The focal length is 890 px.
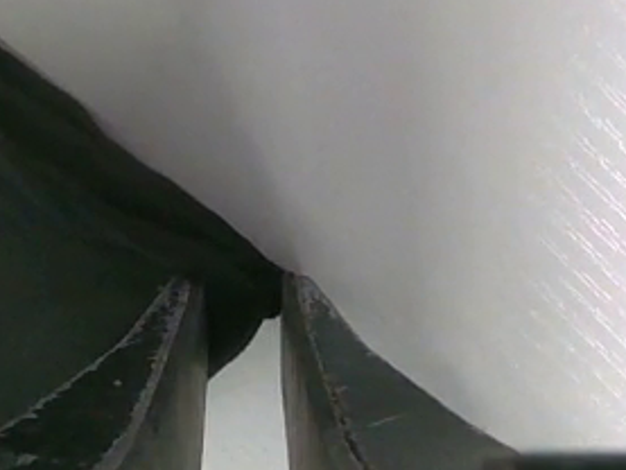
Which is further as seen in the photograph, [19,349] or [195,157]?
[19,349]

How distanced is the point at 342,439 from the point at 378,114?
0.071m

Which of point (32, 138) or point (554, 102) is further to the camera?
point (32, 138)

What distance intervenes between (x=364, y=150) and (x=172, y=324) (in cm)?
4.7

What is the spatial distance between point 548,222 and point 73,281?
88 mm

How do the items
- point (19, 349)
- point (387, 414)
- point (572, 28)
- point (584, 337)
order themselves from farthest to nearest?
point (19, 349) → point (584, 337) → point (572, 28) → point (387, 414)

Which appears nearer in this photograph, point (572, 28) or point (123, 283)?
point (572, 28)

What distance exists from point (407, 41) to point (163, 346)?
0.060 metres

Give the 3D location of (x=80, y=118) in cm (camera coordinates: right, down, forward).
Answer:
(-4.2, -2.1, 15.8)

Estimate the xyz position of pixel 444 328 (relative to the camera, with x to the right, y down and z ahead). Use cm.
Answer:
(2.3, 1.6, 15.6)

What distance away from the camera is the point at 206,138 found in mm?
155

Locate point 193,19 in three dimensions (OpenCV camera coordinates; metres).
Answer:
(-0.020, -0.036, 0.145)

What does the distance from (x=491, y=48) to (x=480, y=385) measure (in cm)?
6.0

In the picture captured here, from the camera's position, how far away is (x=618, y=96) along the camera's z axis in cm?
12.9

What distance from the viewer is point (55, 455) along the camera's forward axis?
7.6 cm

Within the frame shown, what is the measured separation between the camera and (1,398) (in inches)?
7.44

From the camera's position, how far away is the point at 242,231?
160 millimetres

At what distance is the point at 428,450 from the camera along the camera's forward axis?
0.079 metres

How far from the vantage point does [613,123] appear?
0.131m

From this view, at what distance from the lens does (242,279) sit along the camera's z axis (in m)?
0.161

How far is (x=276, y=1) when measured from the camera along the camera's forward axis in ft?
0.456

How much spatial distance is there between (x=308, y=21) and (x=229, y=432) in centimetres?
8.9

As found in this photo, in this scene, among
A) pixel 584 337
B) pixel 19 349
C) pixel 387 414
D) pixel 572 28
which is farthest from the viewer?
pixel 19 349
